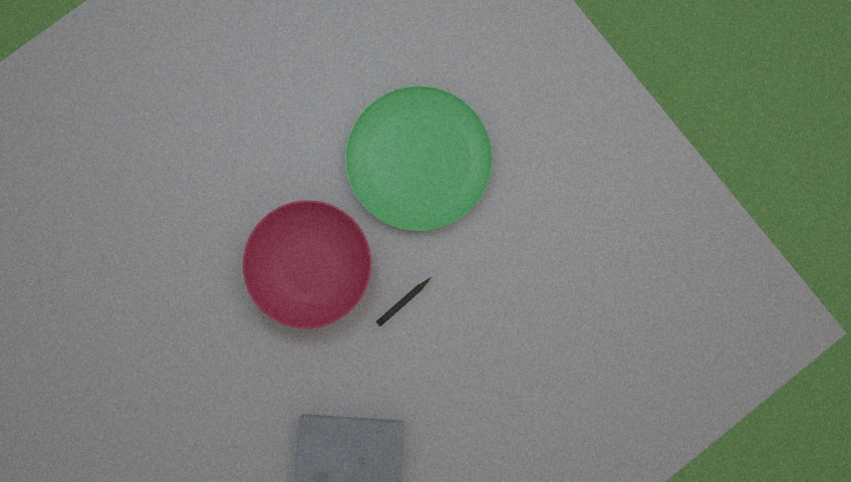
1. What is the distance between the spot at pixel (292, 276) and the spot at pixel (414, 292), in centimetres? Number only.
17.5
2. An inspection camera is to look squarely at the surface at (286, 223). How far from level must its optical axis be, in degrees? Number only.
49
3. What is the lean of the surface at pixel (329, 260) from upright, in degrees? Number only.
90
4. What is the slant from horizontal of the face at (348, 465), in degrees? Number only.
0
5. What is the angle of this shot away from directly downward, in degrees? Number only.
5
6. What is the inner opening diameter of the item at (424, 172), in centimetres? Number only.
20.6
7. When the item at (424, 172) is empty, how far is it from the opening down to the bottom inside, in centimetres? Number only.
1.4
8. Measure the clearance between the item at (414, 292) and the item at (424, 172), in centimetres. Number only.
6.5
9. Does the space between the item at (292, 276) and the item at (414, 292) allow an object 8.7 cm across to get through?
no
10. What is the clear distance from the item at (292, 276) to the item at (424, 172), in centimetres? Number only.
3.1
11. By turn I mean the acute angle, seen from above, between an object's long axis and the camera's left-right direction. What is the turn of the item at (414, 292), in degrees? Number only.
41
